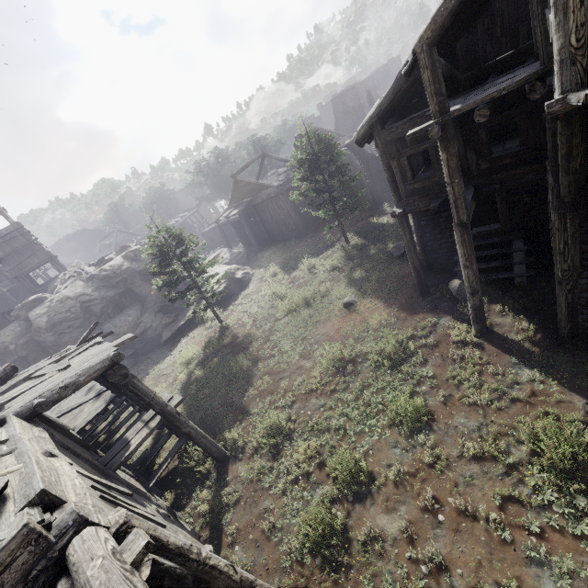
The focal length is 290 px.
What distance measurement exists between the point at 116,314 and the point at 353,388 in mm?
19937

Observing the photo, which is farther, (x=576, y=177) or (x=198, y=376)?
(x=198, y=376)

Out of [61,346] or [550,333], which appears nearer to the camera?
[550,333]

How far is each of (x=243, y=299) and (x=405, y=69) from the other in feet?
58.5

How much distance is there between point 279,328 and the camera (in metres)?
16.7

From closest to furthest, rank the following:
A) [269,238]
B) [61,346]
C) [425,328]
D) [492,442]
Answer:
1. [492,442]
2. [425,328]
3. [61,346]
4. [269,238]

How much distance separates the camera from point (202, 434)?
33.1ft

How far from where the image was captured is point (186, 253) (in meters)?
17.4

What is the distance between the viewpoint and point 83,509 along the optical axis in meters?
3.73

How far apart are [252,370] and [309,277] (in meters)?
8.52

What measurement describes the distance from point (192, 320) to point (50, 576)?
67.0 feet

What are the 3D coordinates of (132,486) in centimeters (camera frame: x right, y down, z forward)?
(-461, 550, 840)

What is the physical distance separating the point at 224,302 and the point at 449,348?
1730cm

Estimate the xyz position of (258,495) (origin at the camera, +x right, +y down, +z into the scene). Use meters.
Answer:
(-1.08, 6.16, 8.98)

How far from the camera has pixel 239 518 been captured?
28.3 ft

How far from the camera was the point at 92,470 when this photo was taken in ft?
23.8

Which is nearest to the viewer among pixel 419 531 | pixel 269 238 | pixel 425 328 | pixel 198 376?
pixel 419 531

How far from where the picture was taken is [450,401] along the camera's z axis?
8.86 meters

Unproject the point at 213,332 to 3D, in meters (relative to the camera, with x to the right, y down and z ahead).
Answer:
(-5.51, 2.61, 20.14)

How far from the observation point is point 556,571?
5148mm

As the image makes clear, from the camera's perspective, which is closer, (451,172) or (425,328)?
(451,172)

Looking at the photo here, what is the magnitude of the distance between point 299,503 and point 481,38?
1702cm

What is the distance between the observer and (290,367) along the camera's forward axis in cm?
1356
